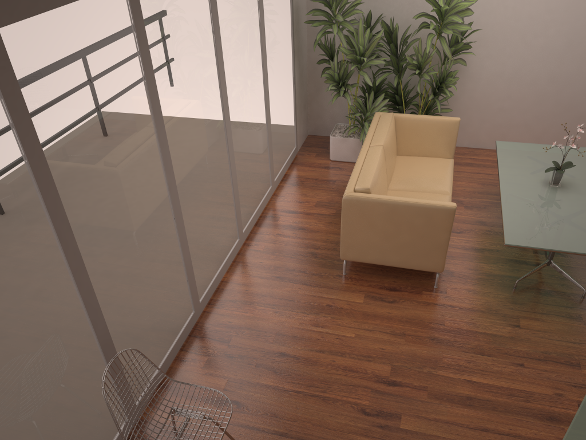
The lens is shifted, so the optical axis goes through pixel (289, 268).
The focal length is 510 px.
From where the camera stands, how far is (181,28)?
125 inches

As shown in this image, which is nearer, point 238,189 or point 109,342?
point 109,342

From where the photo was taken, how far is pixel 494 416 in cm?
326

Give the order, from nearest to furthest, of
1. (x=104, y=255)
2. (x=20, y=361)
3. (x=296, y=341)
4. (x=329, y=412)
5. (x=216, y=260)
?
(x=20, y=361) → (x=104, y=255) → (x=329, y=412) → (x=296, y=341) → (x=216, y=260)

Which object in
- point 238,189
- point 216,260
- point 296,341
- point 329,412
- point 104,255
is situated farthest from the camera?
point 238,189

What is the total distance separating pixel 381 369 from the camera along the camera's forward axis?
3600 mm

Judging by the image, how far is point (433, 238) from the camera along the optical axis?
13.0 ft

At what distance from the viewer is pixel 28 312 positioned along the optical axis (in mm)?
2236

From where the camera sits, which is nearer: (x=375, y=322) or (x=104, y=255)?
(x=104, y=255)

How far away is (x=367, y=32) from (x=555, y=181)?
240 cm

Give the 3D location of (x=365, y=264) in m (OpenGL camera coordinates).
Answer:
(0.69, 0.04, -4.55)

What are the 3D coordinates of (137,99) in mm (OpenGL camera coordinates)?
(-847, 944, -2811)

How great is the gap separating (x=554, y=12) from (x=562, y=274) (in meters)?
2.94

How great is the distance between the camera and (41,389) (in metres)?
2.39

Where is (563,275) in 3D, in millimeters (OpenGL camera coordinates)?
(2275, -51, -4183)

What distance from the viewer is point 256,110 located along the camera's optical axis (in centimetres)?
470

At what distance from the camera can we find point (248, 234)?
16.2 feet

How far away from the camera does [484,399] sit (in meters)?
3.37

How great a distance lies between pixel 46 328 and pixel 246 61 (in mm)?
2916

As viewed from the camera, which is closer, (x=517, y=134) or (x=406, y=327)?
(x=406, y=327)

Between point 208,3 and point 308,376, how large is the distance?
268 cm

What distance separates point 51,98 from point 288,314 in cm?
242

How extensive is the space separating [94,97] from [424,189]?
3.20m
